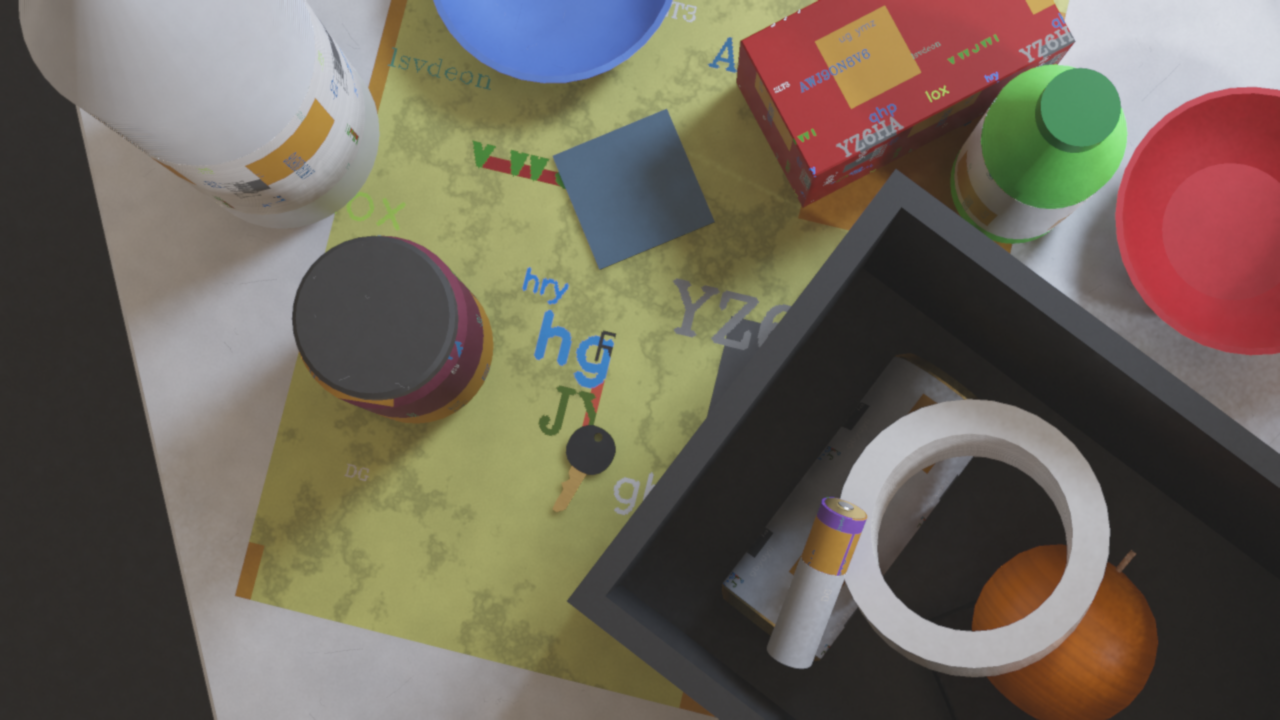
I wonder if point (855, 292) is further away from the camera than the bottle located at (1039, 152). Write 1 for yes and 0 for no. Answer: 1
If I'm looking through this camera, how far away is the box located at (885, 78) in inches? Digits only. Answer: 32.5
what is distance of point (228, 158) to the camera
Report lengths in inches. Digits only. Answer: 29.4
